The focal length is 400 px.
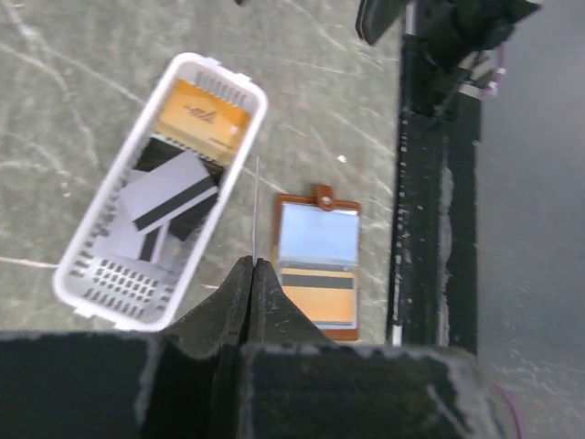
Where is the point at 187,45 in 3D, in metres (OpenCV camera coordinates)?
(-0.120, -0.200, 0.447)

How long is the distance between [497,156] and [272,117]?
13.03 inches

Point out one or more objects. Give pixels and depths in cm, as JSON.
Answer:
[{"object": "orange-gold card", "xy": [205, 114], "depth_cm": 42.0}, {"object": "black base rail", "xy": [426, 229], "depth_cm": 50.6}]

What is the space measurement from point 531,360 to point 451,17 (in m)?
0.448

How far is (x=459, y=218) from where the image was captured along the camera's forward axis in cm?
52.3

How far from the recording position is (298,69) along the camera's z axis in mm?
490

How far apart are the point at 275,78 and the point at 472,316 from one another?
381 millimetres

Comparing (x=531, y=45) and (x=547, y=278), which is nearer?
(x=547, y=278)

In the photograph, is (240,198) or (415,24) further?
(415,24)

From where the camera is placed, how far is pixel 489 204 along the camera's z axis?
547mm

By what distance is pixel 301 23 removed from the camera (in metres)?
0.505

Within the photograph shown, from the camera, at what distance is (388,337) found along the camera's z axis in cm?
46.3

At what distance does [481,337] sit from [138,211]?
433 millimetres

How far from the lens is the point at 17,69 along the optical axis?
381 mm

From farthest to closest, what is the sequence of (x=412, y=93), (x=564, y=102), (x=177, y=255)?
(x=564, y=102), (x=412, y=93), (x=177, y=255)

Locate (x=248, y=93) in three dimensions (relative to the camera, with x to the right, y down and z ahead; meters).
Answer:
(-0.048, -0.134, 0.421)

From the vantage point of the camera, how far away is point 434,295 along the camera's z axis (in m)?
0.492

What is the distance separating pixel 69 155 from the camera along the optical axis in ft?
1.254
